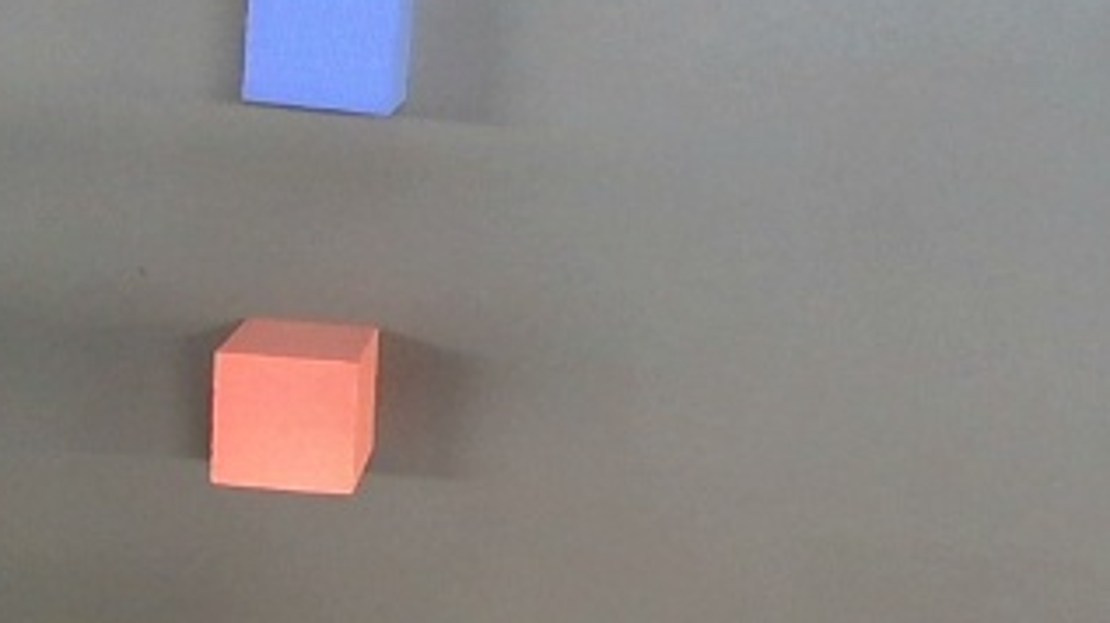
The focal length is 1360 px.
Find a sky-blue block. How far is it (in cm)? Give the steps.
Position in the image: (330, 22)
Endpoints: (245, 27), (409, 40)
Size in pixels = √((409 − 245)² + (40 − 27)²) = 165 px
True size ≈ 6.7 cm
Distance from the camera = focal length × true size / size in pixels = 1360 × 6.7 / 165 = 55.2 cm
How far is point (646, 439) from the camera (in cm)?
64.4
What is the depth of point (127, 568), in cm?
66.3
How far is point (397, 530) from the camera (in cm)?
65.6
